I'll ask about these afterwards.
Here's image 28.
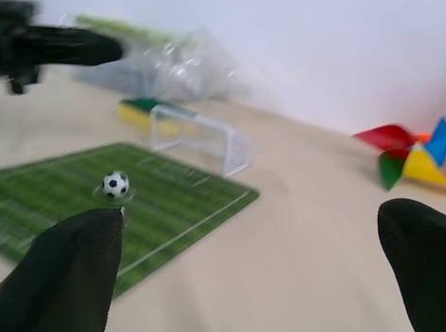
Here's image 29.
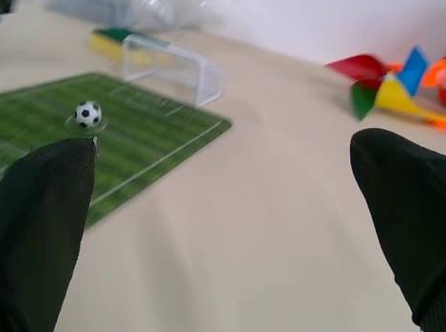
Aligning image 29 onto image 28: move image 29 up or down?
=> Down
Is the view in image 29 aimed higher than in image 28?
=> No
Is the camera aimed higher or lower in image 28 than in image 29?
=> Higher
